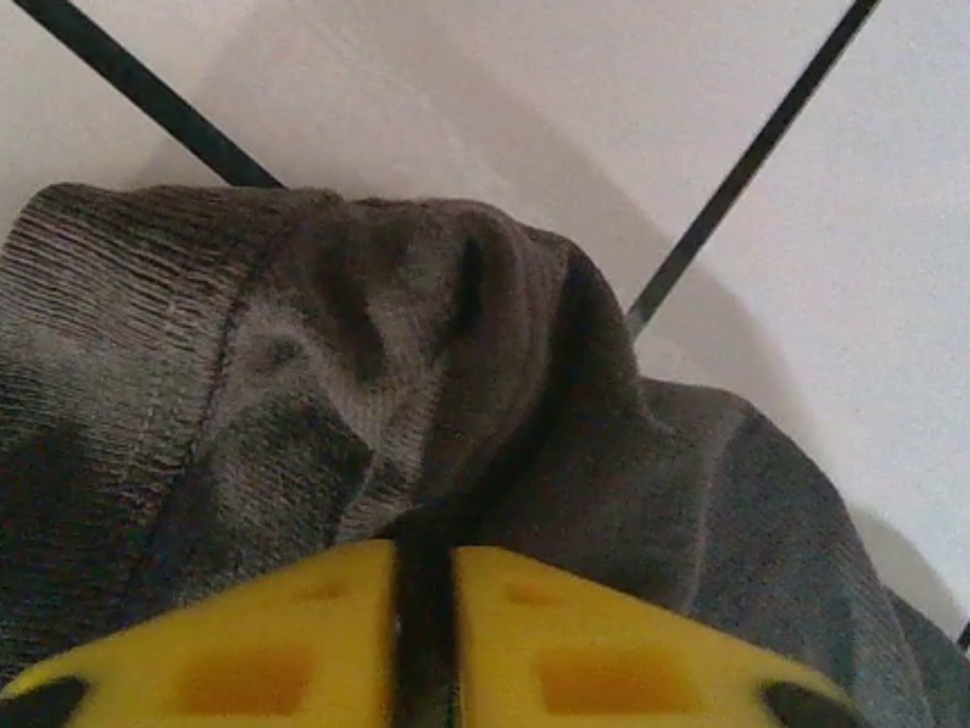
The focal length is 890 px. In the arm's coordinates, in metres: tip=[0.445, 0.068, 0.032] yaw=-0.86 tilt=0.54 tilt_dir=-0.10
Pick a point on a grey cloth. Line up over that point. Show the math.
Grey cloth: at (227, 383)
Going straight down, the gripper lands at: (355, 516)
Error right in the image ≈ -0.018 m
Error up in the image ≈ 0.022 m
Image right, in the arm's axes = (cos(yaw), sin(yaw)) = (cos(-0.86), sin(-0.86)) = (0.652, -0.758)
Image up, in the arm's axes = (-sin(yaw), cos(yaw)) = (0.758, 0.652)
Move = error right * image right + error up * image up = -0.018 * (0.652, -0.758) + 0.022 * (0.758, 0.652) = (0.005, 0.028) m
New position = tip + move = (0.445, 0.068) + (0.005, 0.028) = (0.450, 0.096) m
Distance to move = sqrt(0.005^2 + 0.028^2) = 0.028 m
Lined up to begin with (within 0.02 m)? 0.028 >= 0.02, so no
